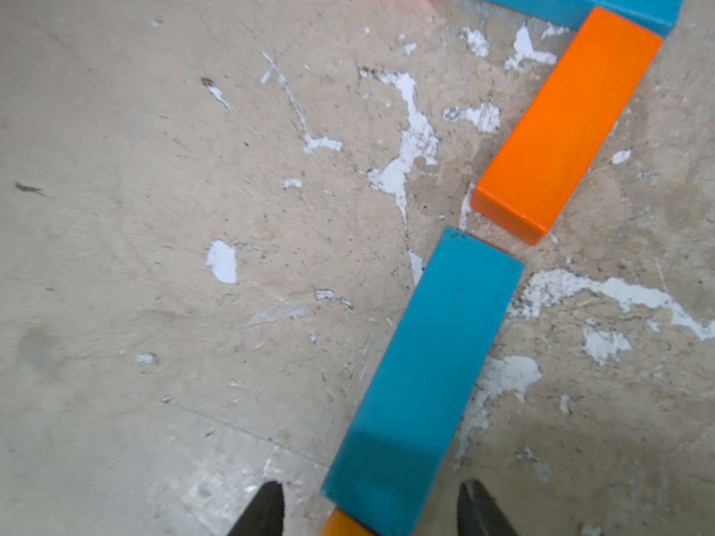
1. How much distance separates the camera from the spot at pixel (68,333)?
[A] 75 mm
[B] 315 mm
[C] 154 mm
C
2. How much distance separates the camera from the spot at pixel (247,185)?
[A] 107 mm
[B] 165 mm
B
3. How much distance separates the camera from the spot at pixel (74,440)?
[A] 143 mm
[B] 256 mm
A
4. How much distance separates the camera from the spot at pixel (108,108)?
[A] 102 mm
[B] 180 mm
B
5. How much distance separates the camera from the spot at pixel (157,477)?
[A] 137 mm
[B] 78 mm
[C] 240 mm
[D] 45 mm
A
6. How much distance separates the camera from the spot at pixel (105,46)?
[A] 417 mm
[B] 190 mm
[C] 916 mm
B
